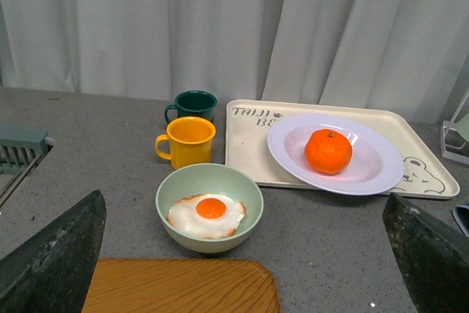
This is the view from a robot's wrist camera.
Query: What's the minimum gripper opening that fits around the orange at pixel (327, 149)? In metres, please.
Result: 0.072 m
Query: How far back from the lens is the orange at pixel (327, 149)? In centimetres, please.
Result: 52.7 cm
